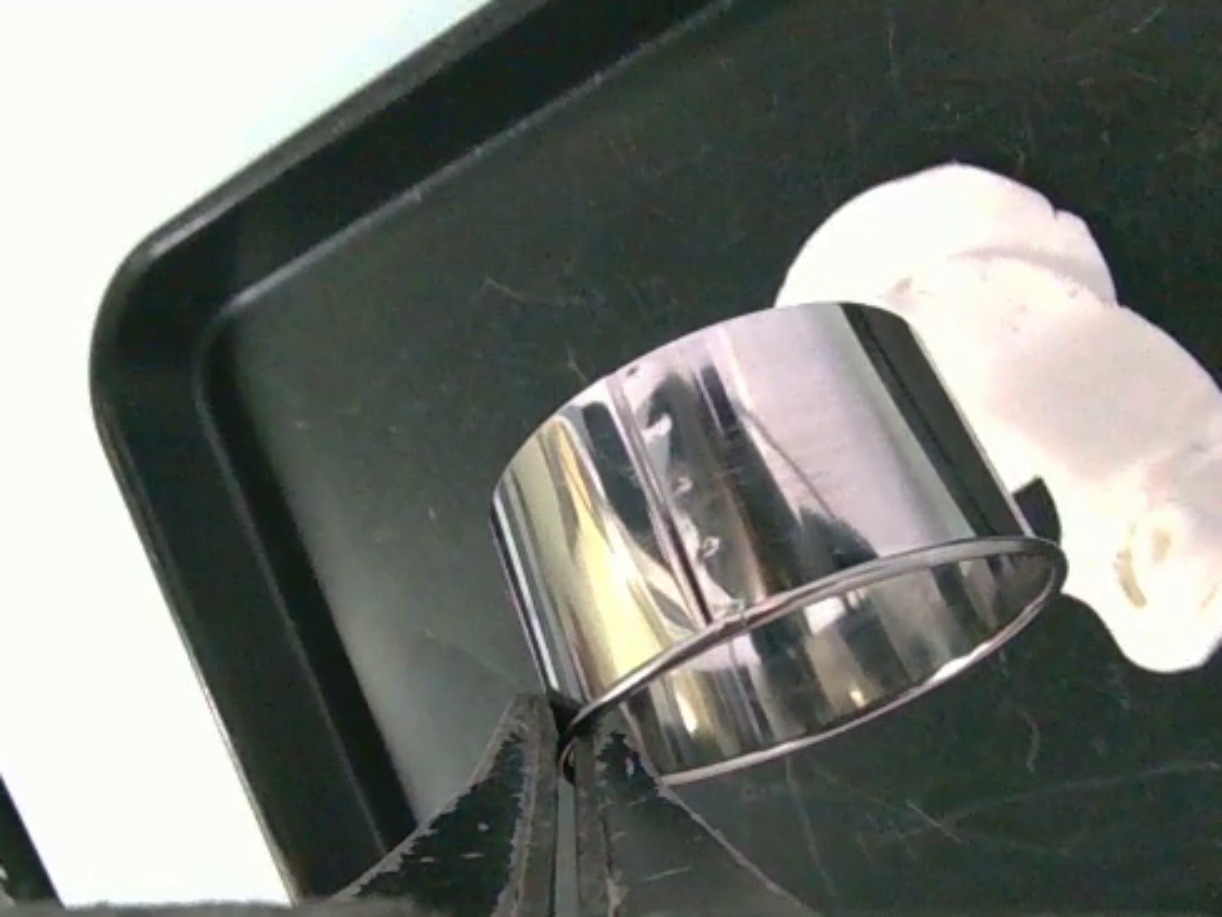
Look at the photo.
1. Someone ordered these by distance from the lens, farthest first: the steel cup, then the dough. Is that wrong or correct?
Wrong.
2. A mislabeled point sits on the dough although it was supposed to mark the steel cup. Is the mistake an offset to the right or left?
Right.
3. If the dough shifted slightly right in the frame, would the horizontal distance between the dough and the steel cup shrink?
No.
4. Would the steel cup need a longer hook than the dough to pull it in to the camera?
No.
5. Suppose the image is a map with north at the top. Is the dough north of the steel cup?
Yes.
